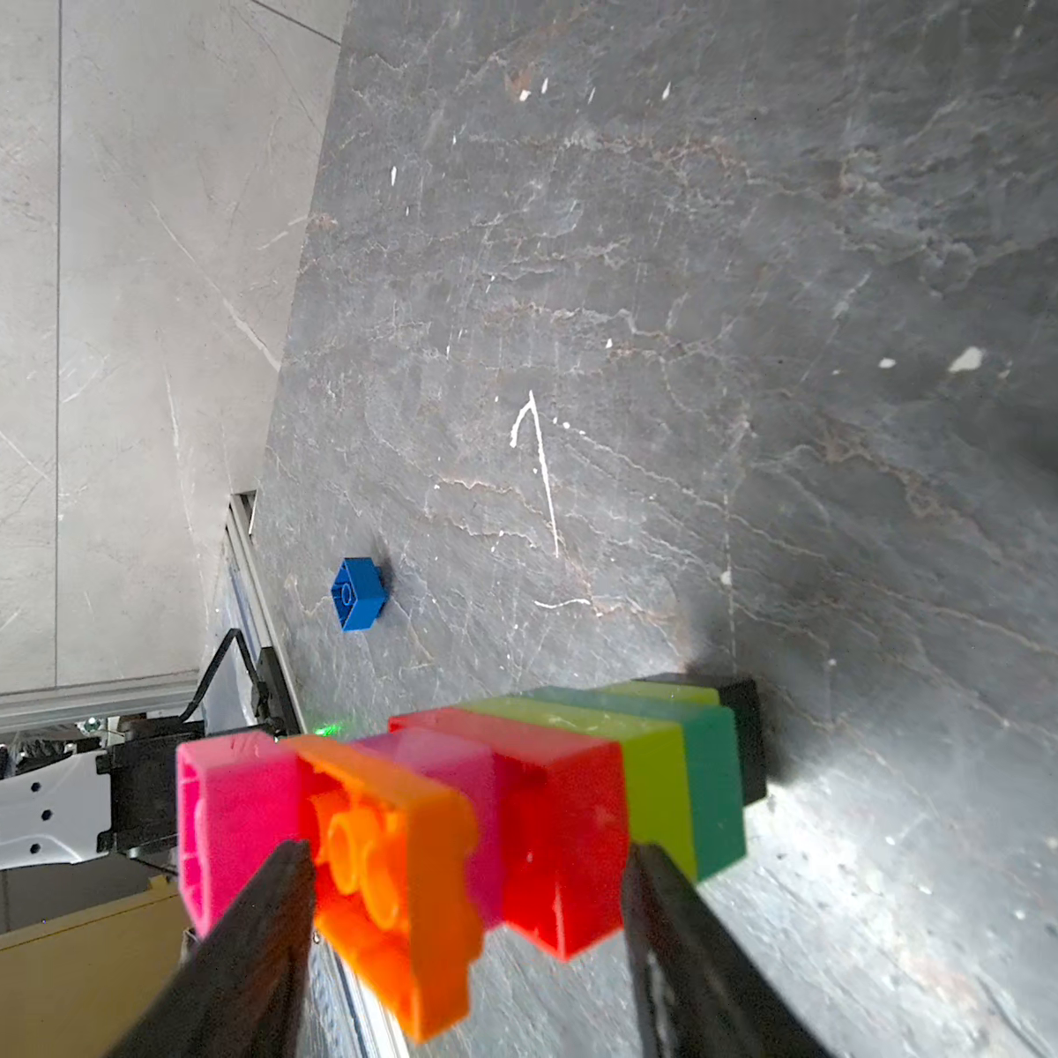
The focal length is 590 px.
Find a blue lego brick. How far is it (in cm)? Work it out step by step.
Position in the image: (356, 592)
Edges: (347, 558), (369, 627)
Span in pixels = √((369 − 347)² + (627 − 558)²) = 72 px
Actual span ≈ 4.3 cm
Depth = focal length × actual span ÷ span in pixels = 590 × 4.3 ÷ 72 = 35.2 cm
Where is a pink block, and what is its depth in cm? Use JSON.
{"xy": [238, 773], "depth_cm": 12.6}
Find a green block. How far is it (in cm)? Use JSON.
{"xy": [650, 740], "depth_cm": 13.1}
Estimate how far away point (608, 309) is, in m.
0.224
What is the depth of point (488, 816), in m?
0.118
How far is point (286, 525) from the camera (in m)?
0.543
